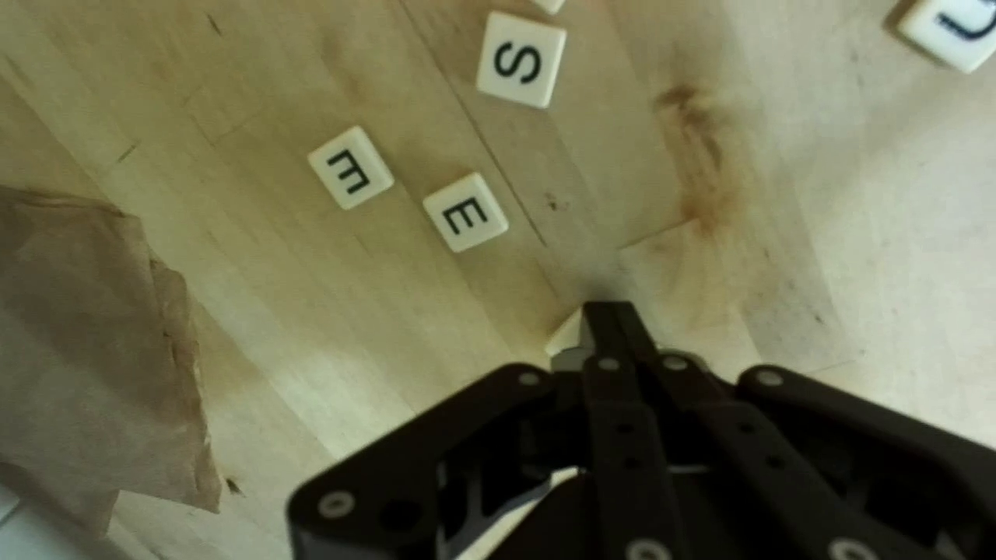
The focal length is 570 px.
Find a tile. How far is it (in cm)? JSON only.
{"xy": [524, 43], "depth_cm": 13.6}
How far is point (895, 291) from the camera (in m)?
0.154
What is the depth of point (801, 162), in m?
0.142
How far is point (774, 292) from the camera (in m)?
0.160
